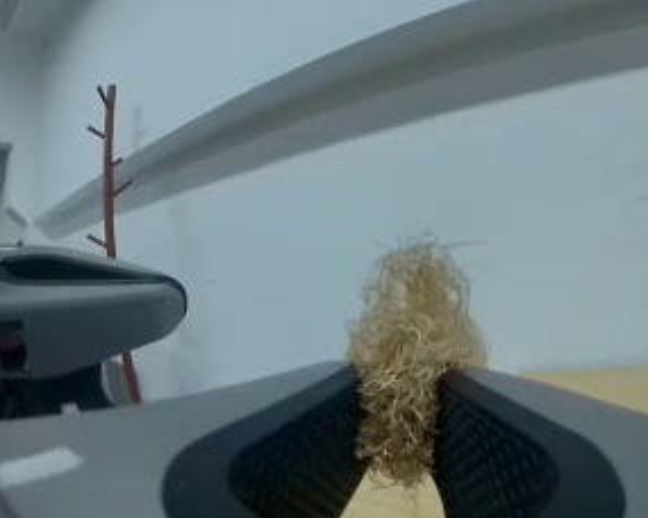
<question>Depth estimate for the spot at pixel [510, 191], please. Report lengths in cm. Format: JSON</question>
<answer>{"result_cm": 61.4}</answer>
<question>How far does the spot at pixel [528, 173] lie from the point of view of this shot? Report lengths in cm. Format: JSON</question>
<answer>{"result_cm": 58.6}</answer>
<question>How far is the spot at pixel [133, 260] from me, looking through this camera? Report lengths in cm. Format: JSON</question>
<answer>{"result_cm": 155.7}</answer>
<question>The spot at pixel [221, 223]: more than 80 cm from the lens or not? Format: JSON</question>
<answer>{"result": true}</answer>
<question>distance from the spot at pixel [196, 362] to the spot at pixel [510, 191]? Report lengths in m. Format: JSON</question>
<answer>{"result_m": 1.229}</answer>
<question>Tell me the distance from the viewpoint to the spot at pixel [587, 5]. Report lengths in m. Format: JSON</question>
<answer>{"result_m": 0.425}</answer>
